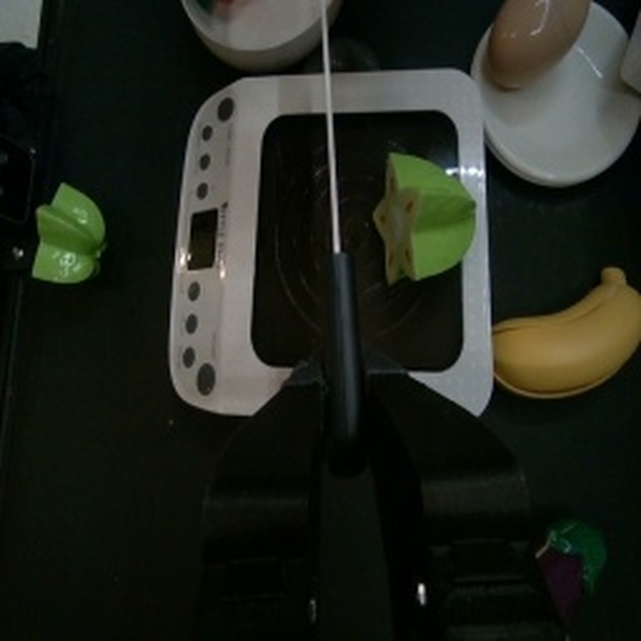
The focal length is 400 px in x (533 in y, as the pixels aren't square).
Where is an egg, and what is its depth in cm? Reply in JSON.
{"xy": [539, 31], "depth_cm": 21.9}
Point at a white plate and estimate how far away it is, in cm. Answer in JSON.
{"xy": [582, 138], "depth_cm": 23.7}
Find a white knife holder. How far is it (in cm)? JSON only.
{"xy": [216, 239], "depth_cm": 22.8}
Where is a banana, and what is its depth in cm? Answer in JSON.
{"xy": [559, 339], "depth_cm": 20.1}
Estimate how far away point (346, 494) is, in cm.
22.4
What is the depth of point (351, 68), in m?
0.249
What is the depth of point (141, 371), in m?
0.246
